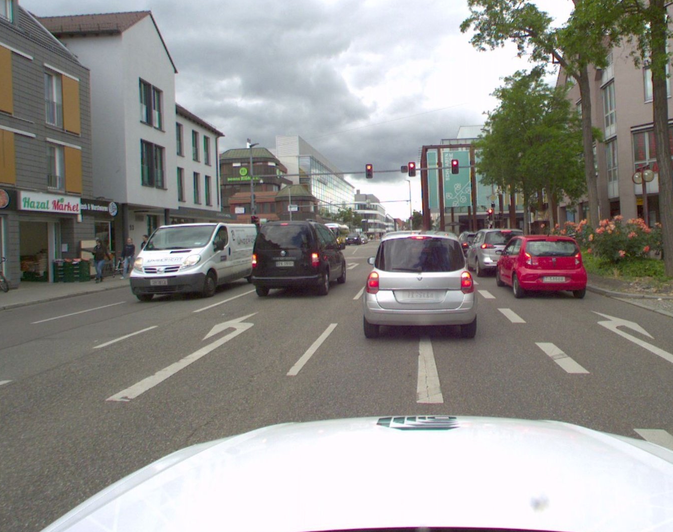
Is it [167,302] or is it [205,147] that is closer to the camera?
[167,302]

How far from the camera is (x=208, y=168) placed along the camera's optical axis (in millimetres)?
40906

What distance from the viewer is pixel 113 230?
30.1m

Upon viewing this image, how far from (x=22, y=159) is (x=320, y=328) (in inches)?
625

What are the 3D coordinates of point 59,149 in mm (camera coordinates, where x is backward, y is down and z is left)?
(-20858, -4598, 10683)

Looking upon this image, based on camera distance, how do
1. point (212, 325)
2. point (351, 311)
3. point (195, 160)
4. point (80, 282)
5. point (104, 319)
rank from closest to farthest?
1. point (212, 325)
2. point (351, 311)
3. point (104, 319)
4. point (80, 282)
5. point (195, 160)

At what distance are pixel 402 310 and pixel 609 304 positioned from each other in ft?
18.1

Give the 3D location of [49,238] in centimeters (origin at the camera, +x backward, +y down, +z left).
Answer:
(-2125, -116, 1107)

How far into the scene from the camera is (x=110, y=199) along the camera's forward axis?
25.2 metres

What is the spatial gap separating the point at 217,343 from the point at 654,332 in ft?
21.0

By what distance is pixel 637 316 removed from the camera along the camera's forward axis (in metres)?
8.20

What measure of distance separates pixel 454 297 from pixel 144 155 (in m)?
24.5

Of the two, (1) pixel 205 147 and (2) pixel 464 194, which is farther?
(2) pixel 464 194

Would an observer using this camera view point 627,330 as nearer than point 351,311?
Yes

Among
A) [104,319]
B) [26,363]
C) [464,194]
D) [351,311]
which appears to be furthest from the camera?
[464,194]

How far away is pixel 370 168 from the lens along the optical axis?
34.4 metres

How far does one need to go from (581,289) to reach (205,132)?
1399 inches

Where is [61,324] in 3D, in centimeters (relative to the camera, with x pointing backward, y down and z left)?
(-997, 101, 493)

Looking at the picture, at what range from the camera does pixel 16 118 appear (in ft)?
61.1

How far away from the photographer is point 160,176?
28829 millimetres

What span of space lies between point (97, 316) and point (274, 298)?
11.7 ft

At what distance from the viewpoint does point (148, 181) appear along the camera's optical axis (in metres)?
27.5

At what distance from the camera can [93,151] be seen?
82.8ft
